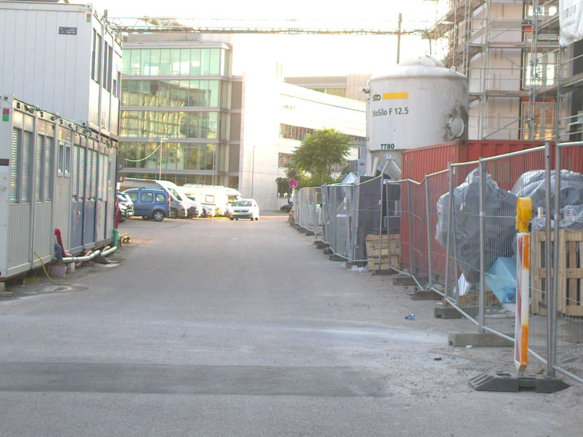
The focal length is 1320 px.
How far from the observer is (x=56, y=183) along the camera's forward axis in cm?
2385

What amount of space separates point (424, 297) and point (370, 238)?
9.84 meters

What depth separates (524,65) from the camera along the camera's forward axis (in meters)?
55.3

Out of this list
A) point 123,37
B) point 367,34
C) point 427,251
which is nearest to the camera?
point 427,251

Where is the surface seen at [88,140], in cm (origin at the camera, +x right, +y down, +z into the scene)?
(-432, -164, 2798)

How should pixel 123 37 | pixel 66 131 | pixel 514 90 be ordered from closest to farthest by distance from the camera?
pixel 66 131 < pixel 123 37 < pixel 514 90

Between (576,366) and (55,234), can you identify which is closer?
(576,366)

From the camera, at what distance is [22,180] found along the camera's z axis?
20.2 metres

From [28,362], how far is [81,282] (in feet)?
39.9

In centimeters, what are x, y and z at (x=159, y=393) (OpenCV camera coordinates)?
(-103, 136, 1028)

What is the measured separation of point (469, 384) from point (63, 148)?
49.4 feet

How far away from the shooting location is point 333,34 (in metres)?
38.5

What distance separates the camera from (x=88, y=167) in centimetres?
2847

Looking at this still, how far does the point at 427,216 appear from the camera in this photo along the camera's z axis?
909 inches

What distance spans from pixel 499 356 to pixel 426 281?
33.6 feet

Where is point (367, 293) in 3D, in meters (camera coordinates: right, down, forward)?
(1.29, 1.27, 22.50)

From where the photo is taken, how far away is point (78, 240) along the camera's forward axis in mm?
27195

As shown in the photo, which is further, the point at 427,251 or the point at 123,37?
the point at 123,37

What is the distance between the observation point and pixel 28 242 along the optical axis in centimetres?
2108

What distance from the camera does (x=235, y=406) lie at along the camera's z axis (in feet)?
32.1

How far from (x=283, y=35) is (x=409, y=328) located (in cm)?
2297

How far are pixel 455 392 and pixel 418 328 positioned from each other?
5.88 meters

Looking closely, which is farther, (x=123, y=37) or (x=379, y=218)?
(x=123, y=37)
